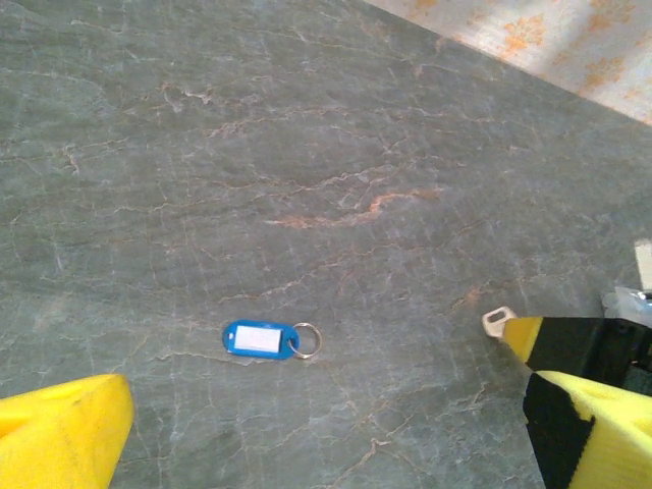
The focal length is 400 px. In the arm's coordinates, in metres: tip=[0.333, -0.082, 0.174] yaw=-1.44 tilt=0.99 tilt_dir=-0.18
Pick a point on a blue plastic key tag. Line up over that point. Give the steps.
Blue plastic key tag: at (248, 338)
Spot straight below the gripper: (210, 425)
Gap right in the image ≈ 0.017 m
Gap up in the image ≈ 0.050 m
Image right, in the arm's axes = (cos(yaw), sin(yaw)) = (cos(-1.44), sin(-1.44)) = (0.130, -0.991)
Image up, in the arm's axes = (-sin(yaw), cos(yaw)) = (0.991, 0.130)
Move = gap right * image right + gap up * image up = 0.017 * (0.130, -0.991) + 0.050 * (0.991, 0.130) = (0.052, -0.010) m
Target = tip + move = (0.333, -0.082) + (0.052, -0.010) = (0.385, -0.092) m
Distance to move = sqrt(0.052^2 + (-0.010)^2) = 0.053 m
Lined up before the move (within 0.02 m)? 0.053 >= 0.02, so no
